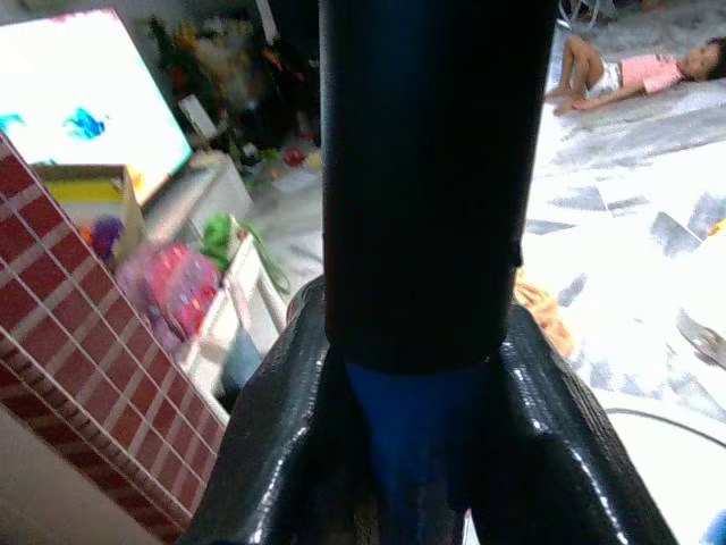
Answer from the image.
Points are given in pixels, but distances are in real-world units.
### Let me check the distance from pixel (580, 313) to pixel (361, 394). Answer in a sentence.
A string stretched from pixel (580, 313) to pixel (361, 394) would measure 117.3 centimeters.

### How far do you reckon pixel (469, 424) is from pixel (508, 368)? Answer in a sentence.
The segment joining pixel (469, 424) and pixel (508, 368) has a length of 0.9 centimeters.

### What depth does the camera see pixel (508, 368) at? Answer in a sentence.
In this image, the depth of pixel (508, 368) is roughly 6.3 centimeters.

### Report the depth difference of pixel (580, 313) with respect to pixel (41, 333). Answer in a sentence.
Along the viewing axis, pixel (580, 313) lies beyond pixel (41, 333) by 63.2 centimeters.

